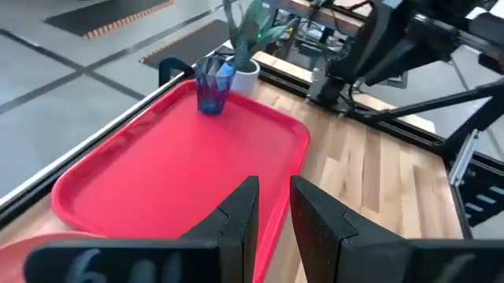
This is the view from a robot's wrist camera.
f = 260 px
From the camera's viewpoint, the farther of the tray near <153, 180> and the cup is the cup.
From one end to the other, the cup is roughly 134 millimeters.
The cup has a width of 76 millimeters.
Going straight from the tray near <153, 180> to the cup near <216, 71> covers 294 millimeters.
